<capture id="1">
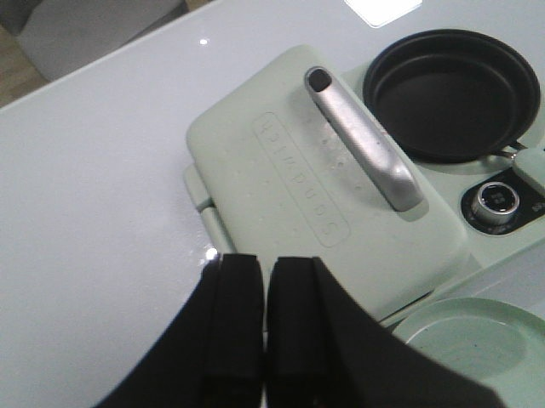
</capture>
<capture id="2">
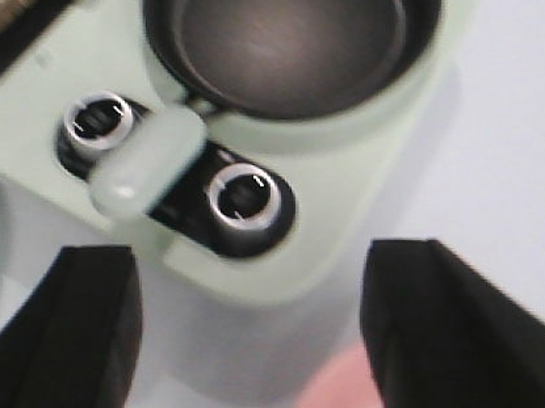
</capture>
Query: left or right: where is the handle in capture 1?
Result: Right
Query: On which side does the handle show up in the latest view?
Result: Left
